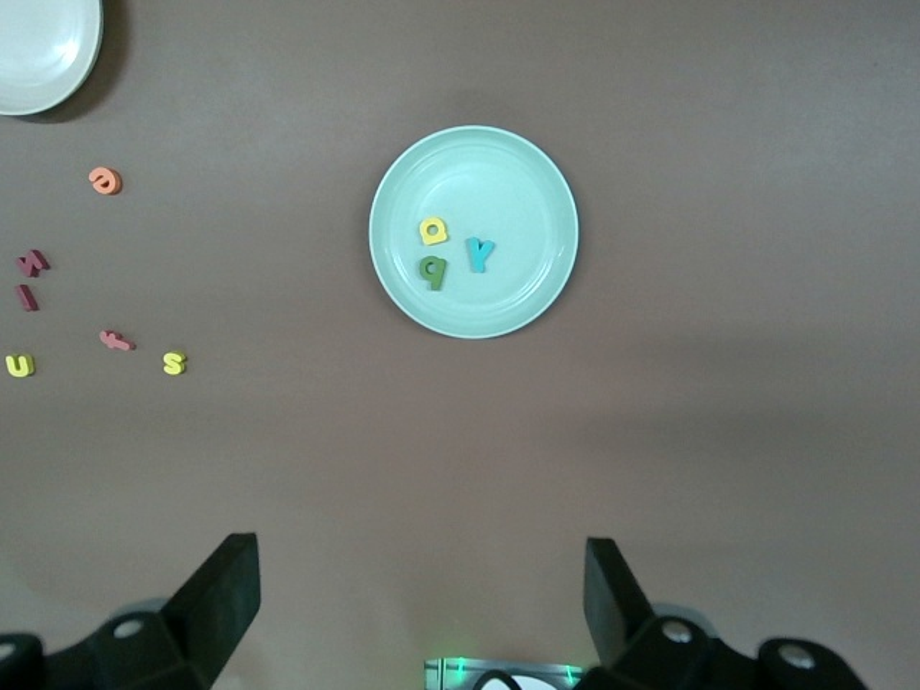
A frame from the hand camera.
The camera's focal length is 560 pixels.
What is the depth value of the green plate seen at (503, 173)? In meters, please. 0.530 m
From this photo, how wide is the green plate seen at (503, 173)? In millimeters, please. 198 mm
